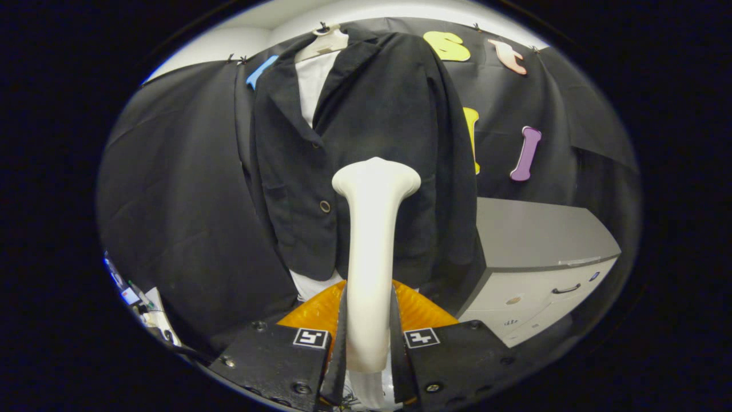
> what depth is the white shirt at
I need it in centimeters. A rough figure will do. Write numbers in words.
twenty-four centimetres
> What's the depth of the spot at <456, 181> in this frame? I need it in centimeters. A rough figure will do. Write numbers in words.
twenty-six centimetres
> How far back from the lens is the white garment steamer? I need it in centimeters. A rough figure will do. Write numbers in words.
thirteen centimetres
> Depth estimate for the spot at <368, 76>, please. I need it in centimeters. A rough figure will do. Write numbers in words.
twenty-one centimetres
